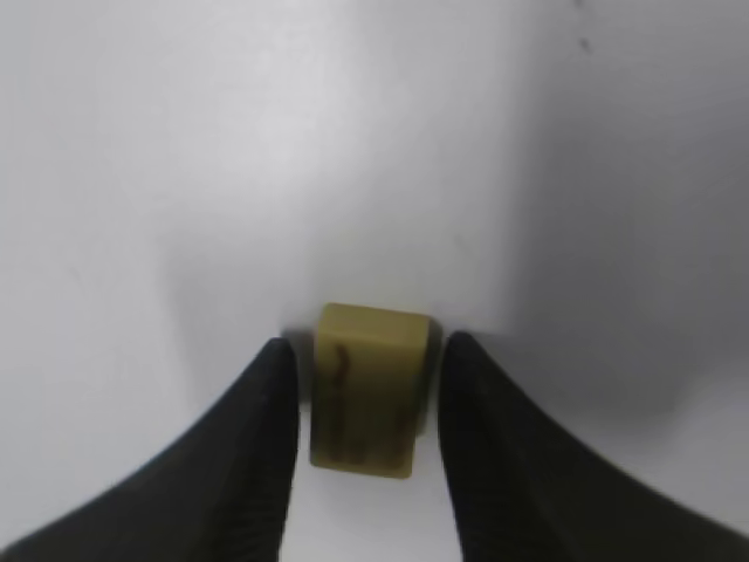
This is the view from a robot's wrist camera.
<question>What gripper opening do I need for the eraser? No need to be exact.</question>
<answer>approximately 0.02 metres</answer>
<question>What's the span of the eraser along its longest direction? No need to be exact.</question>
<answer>approximately 0.03 metres</answer>
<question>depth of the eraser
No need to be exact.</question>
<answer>approximately 0.11 metres</answer>
